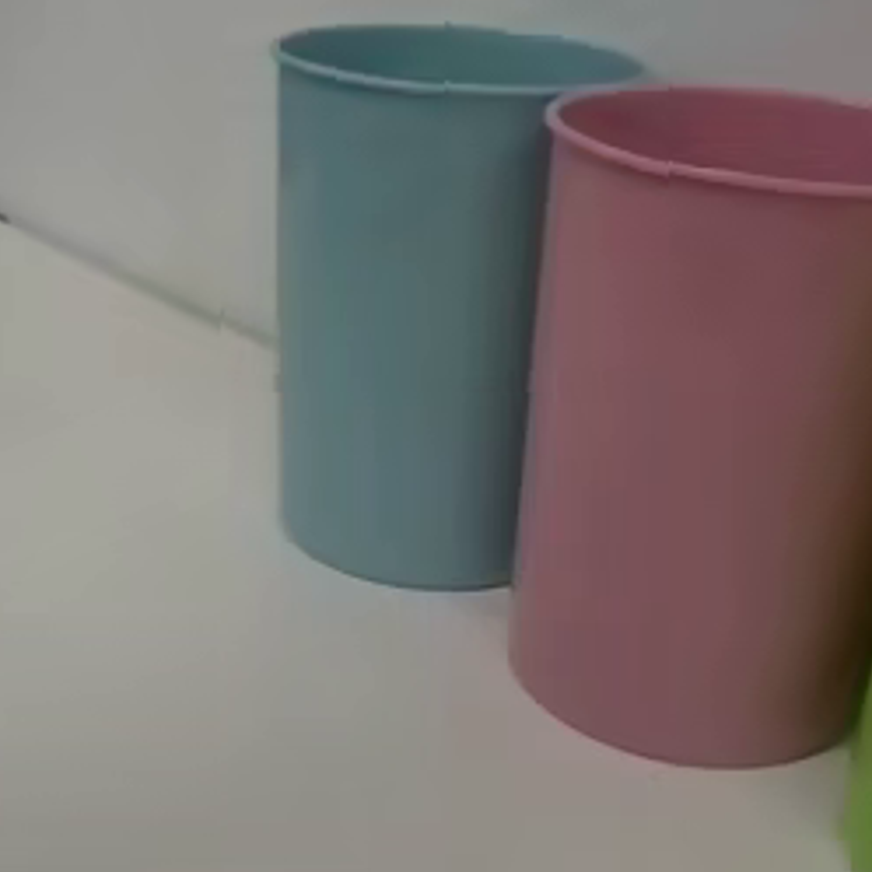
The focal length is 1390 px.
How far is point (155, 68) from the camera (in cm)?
88.6
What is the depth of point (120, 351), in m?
0.870
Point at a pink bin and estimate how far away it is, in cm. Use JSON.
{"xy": [737, 379], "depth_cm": 44.5}
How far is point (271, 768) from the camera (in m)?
0.513
